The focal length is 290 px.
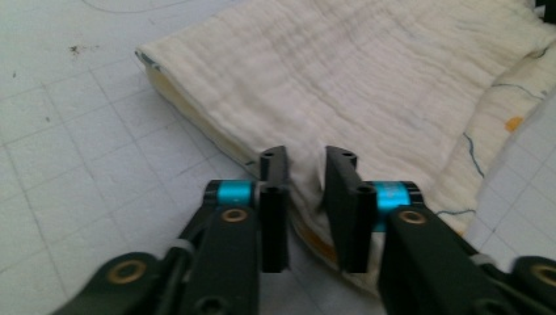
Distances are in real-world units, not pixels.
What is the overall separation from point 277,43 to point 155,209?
96 millimetres

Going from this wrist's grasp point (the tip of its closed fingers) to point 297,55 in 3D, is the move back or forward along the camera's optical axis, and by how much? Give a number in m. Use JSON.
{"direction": "forward", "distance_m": 0.032}

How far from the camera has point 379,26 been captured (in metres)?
0.182

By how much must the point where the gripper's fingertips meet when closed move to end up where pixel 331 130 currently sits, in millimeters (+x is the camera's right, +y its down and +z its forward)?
(13, -19, 7)

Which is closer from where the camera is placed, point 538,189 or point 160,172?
point 160,172

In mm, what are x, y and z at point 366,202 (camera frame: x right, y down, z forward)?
(22, 11, 72)

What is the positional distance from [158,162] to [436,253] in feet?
0.331

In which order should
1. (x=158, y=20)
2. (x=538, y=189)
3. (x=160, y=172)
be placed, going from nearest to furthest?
1. (x=160, y=172)
2. (x=538, y=189)
3. (x=158, y=20)

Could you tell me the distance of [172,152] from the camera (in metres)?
0.118

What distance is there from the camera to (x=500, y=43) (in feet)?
0.624

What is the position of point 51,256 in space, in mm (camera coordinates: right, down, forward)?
(-73, 32, 91)

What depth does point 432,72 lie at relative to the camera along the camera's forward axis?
0.548ft

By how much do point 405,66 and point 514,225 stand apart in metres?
0.098

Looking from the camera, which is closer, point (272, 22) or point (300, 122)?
point (300, 122)

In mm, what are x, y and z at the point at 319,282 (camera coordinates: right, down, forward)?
(14, 44, 100)

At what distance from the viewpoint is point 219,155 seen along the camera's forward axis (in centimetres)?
11.5

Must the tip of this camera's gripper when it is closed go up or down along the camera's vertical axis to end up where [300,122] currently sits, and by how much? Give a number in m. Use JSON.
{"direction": "up", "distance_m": 0.021}

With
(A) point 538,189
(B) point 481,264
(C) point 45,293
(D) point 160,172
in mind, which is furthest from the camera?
(A) point 538,189

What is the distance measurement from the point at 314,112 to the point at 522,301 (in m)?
0.092

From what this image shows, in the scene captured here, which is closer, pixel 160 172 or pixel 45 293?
pixel 45 293

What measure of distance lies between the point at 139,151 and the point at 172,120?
0.066ft

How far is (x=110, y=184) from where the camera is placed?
10.7 centimetres

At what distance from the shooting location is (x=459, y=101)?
15.7cm

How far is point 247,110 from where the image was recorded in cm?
11.0

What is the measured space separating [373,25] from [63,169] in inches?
7.20

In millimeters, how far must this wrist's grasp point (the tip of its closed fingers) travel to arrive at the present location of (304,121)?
22

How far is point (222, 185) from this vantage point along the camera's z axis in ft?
0.266
